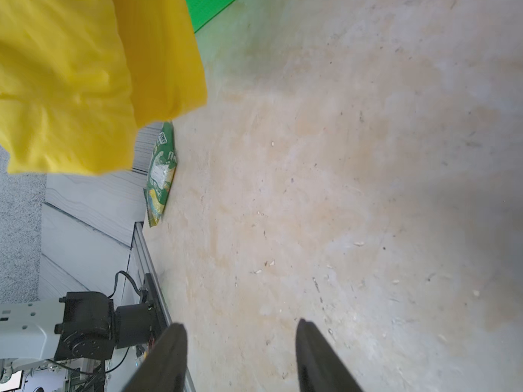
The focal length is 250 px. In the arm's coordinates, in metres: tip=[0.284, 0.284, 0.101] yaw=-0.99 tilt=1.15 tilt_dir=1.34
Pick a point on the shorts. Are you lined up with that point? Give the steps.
Shorts: pixel (72, 50)
Going straight down, the gripper lands at: (387, 300)
Gap right in the image ≈ -0.044 m
Gap up in the image ≈ 0.109 m
Image right, in the arm's axes = (cos(yaw), sin(yaw)) = (cos(-0.99), sin(-0.99)) = (0.549, -0.836)
Image up, in the arm's axes = (-sin(yaw), cos(yaw)) = (0.836, 0.549)
Move = gap right × image right + gap up × image up = -0.044 × (0.549, -0.836) + 0.109 × (0.836, 0.549) = (0.067, 0.097) m
Target = tip + move = (0.284, 0.284) + (0.067, 0.097) = (0.351, 0.381) m
Distance to move = √(0.067² + 0.097²) = 0.118 m
Lined up (within 0.02 m)? 0.118 ≥ 0.02, so no
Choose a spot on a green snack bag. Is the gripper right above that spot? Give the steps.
Green snack bag: pixel (162, 171)
Going straight down, the gripper lands at: (387, 300)
Gap right in the image ≈ -0.379 m
Gap up in the image ≈ 0.153 m
Image right, in the arm's axes = (cos(yaw), sin(yaw)) = (cos(-0.99), sin(-0.99)) = (0.549, -0.836)
Image up, in the arm's axes = (-sin(yaw), cos(yaw)) = (0.836, 0.549)
Move = gap right × image right + gap up × image up = -0.379 × (0.549, -0.836) + 0.153 × (0.836, 0.549) = (-0.080, 0.401) m
Target = tip + move = (0.284, 0.284) + (-0.080, 0.401) = (0.204, 0.685) m
Distance to move = √((-0.080)² + 0.401²) = 0.409 m
Lined up (within 0.02 m)? 0.409 ≥ 0.02, so no
